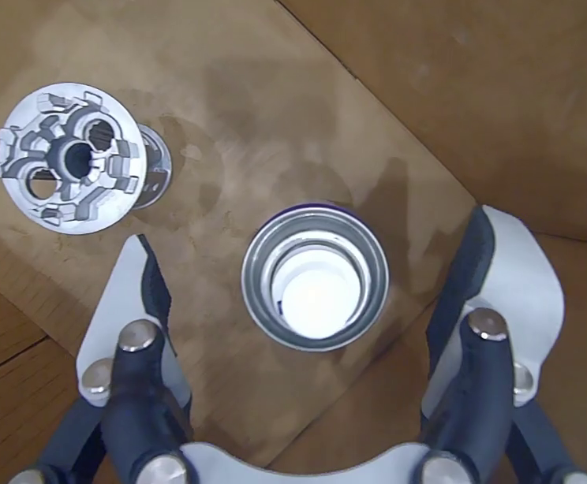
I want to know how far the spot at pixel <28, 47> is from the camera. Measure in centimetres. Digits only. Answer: 19.0
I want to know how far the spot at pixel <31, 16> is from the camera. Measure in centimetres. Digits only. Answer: 18.7
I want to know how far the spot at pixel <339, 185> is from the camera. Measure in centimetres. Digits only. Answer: 19.9
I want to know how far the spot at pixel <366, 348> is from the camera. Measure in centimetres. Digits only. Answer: 21.7
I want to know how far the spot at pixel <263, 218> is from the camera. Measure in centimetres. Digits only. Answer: 20.3
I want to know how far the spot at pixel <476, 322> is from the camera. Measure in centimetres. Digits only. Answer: 7.6
